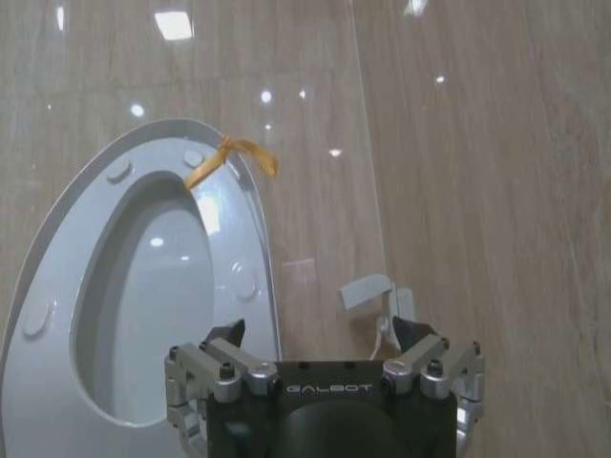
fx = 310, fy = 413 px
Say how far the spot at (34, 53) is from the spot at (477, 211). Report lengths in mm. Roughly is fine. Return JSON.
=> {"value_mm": 1141}
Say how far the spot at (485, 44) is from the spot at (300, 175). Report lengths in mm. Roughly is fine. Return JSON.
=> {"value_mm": 521}
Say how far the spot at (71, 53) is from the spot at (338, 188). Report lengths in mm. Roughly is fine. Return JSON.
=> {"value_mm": 804}
